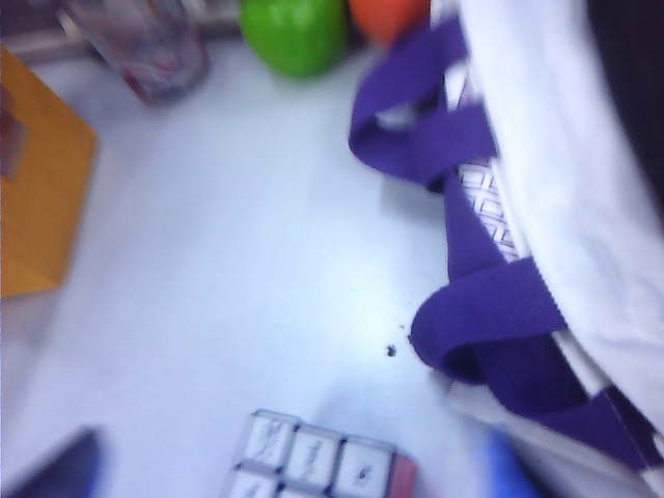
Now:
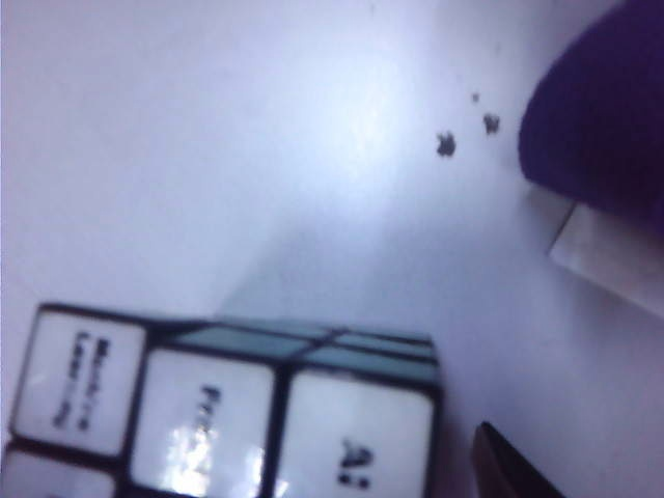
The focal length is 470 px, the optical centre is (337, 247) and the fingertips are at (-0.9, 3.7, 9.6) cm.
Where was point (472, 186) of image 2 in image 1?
[405, 371]
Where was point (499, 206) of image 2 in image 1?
[418, 381]
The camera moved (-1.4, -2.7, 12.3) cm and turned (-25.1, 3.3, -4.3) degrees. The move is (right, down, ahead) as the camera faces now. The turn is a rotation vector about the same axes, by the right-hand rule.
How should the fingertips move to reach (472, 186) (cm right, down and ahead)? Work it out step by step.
In image 1: (405, 371)
Lens distortion: small
With the camera's turn undone = (405, 371) rotated by (25.1, -3.3, 4.3) degrees = (375, 165)
Shift in x = 375 − 472 = -97 px
Pixels from centre = 375 − 337 = 38 px
Depth = (focal length × move right − pixels from centre × move ahead) / shift = (470 × (-1.4) − 38 × 12.3) / (-97) = (-658 − 467.4) / (-97) = -1125.4 / (-97) = 11.6 cm
Right of the camera = (x − centre x) × depth / focal length = (472 − 337) × 11.6 / 470 = 3.3 cm
Down from the camera = (y − centre y) × depth / focal length = (186 − 247) × 11.6 / 470 = -1.5 cm
From the fingertips = (right, down, depth) − fingertips = (3.3, -1.5, 11.6) − (-0.9, 3.7, 9.6) = (4.2, -5.2, 2.0) cm
Between the fingers? no
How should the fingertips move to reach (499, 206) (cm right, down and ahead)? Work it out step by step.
In image 1: (418, 381)
Lens distortion: small
With the camera's turn undone = (418, 381) rotated by (25.1, -3.3, 4.3) degrees = (386, 175)
Shift in x = 386 − 499 = -113 px
Pixels from centre = 386 − 337 = 49 px
Depth = (focal length × move right − pixels from centre × move ahead) / shift = (470 × (-1.4) − 49 × 12.3) / (-113) = (-658 − 602.7) / (-113) = -1260.7 / (-113) = 11.2 cm
Right of the camera = (x − centre x) × depth / focal length = (499 − 337) × 11.2 / 470 = 3.9 cm
Down from the camera = (y − centre y) × depth / focal length = (206 − 247) × 11.2 / 470 = -1.0 cm
From the fingertips = (right, down, depth) − fingertips = (3.9, -1.0, 11.2) − (-0.9, 3.7, 9.6) = (4.8, -4.7, 1.6) cm
Between the fingers? no
